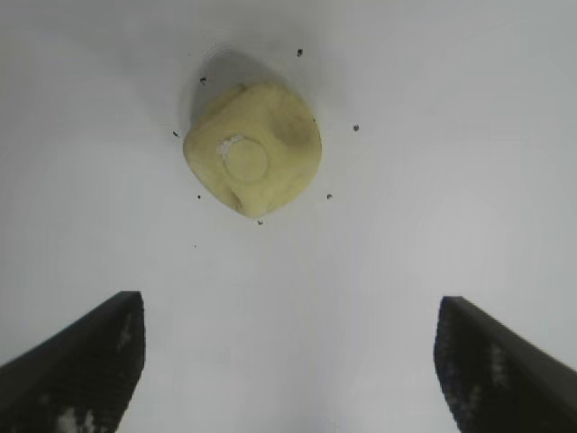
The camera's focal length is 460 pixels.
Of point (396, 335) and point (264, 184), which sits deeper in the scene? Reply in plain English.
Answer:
Looking at point (396, 335) and point (264, 184), the one further back is point (396, 335).
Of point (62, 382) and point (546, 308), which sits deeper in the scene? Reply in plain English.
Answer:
Looking at point (62, 382) and point (546, 308), the one further back is point (546, 308).
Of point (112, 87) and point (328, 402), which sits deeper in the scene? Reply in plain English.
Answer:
Looking at point (112, 87) and point (328, 402), the one further back is point (328, 402).
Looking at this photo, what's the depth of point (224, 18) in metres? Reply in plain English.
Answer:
Point (224, 18) lies at roughly 0.214 m from the camera.
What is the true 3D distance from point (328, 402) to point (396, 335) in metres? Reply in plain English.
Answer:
The 3D distance between point (328, 402) and point (396, 335) comes to 0.056 m.
